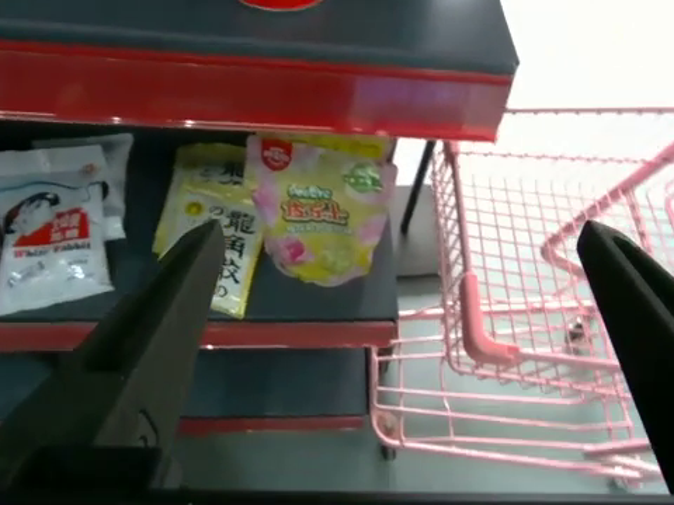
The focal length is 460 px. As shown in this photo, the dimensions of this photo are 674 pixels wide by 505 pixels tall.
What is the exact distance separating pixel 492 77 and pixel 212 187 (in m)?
0.502

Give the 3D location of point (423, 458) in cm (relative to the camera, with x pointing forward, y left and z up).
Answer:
(102.6, -19.6, -46.7)

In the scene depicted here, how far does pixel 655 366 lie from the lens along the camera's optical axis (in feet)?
0.288

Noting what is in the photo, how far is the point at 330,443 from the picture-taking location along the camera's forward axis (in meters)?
1.029

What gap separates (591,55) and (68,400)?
222.8cm

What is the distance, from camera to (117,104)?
257mm

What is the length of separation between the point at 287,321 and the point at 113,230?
0.268 m

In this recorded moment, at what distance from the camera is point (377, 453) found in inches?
40.41

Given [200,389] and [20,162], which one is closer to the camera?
[20,162]

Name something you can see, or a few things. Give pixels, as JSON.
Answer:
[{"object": "pink wire cart", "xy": [472, 320]}]

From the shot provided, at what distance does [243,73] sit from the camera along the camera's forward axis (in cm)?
25.0

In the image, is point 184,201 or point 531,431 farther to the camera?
point 531,431

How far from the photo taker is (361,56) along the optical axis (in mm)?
251

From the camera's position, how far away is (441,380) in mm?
1063

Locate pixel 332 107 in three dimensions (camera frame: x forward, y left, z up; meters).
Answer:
(0.263, 0.003, 0.084)

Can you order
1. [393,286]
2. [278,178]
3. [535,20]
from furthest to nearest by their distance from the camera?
[535,20] > [393,286] > [278,178]

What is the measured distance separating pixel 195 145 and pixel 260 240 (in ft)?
0.676

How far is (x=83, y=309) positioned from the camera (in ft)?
1.995
